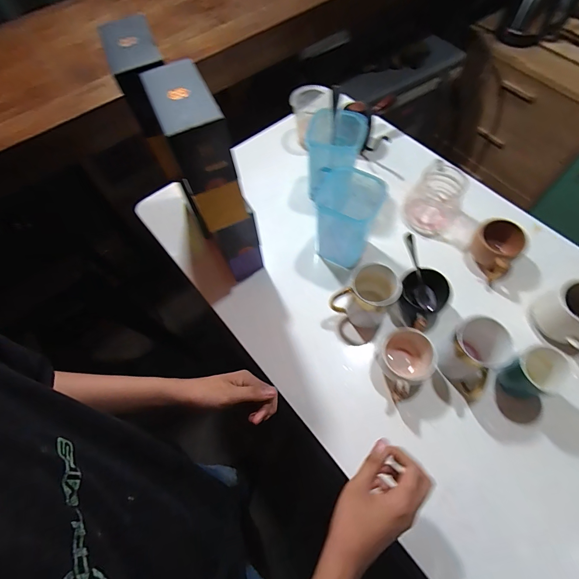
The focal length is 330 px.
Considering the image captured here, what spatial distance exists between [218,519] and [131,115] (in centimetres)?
69.6

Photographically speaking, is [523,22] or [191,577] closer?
[191,577]

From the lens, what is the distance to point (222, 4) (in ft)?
2.465

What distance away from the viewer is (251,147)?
2.587ft

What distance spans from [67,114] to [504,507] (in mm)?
943

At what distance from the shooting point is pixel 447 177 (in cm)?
61.6

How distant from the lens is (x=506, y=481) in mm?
461

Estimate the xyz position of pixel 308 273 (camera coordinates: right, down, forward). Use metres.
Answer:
(0.035, -0.029, 0.619)

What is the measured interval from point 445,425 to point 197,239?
54.5 centimetres

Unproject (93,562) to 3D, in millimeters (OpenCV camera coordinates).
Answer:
(-142, 197, 244)

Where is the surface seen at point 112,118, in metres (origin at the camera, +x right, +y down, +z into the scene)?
(-0.334, -0.324, 0.627)

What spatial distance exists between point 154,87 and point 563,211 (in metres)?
1.416

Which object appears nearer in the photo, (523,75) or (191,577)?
(191,577)

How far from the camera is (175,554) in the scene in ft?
1.108

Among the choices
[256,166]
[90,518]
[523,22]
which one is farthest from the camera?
[523,22]

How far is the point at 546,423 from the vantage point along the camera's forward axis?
48.6 centimetres

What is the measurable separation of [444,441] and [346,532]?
0.223m

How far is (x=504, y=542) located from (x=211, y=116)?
62.5cm

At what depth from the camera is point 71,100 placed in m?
0.614

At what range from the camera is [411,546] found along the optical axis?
0.421 metres

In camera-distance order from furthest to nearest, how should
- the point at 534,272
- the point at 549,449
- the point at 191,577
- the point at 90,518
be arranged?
the point at 534,272 → the point at 549,449 → the point at 191,577 → the point at 90,518

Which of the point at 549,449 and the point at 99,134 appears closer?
the point at 549,449

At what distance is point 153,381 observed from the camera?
43.9 centimetres
